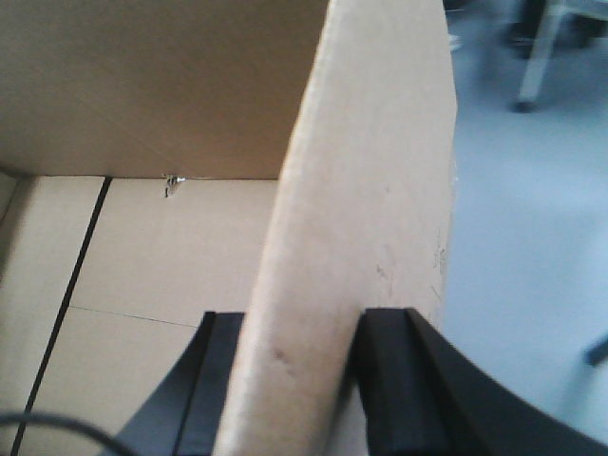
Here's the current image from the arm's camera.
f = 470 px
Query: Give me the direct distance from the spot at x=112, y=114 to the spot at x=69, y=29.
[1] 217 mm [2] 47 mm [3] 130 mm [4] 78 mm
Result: 4
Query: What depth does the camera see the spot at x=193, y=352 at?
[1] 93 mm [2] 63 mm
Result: 1
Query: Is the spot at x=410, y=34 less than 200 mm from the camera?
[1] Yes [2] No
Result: 1
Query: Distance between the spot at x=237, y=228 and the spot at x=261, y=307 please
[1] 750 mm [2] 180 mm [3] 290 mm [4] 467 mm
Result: 3
